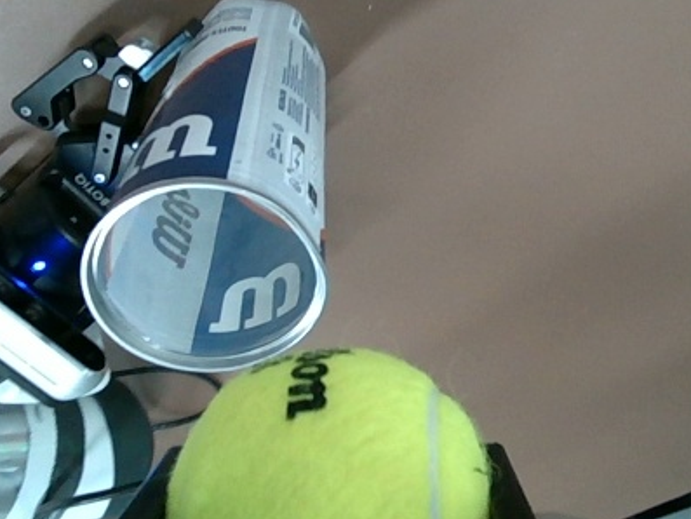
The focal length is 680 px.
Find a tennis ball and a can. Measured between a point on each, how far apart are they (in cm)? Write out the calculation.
Tennis ball: pixel (328, 495), depth ≈ 11.3 cm
Can: pixel (204, 269), depth ≈ 26.7 cm
Gap across the image ≈ 6.7 cm
Depth gap = 26.7 − 11.3 = 15.4 cm
Straight-line distance = √(gap across the image² + depth gap²) = √(6.7² + 15.4²) = 16.8 cm
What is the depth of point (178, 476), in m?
0.126
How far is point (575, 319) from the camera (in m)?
0.551
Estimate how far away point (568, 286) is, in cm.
52.5
